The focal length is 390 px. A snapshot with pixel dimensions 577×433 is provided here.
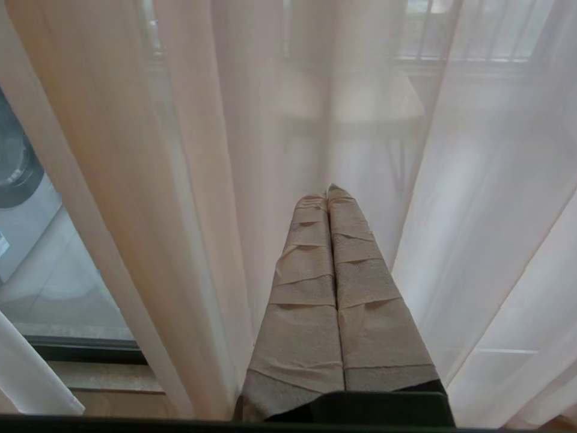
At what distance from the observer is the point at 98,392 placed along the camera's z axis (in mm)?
1126

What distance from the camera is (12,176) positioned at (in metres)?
1.338

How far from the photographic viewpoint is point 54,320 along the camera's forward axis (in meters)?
1.320

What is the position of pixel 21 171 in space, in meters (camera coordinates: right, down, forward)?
(-0.939, -0.160, 1.378)

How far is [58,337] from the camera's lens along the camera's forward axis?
1.245 metres

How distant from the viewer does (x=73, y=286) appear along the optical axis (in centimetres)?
140.7

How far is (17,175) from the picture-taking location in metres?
1.359

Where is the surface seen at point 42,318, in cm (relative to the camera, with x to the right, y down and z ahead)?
(-83.3, 34.6, 132.3)

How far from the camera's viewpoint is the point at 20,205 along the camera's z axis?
138.6cm

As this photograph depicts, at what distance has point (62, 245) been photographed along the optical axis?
1529 mm

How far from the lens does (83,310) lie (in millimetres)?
1345
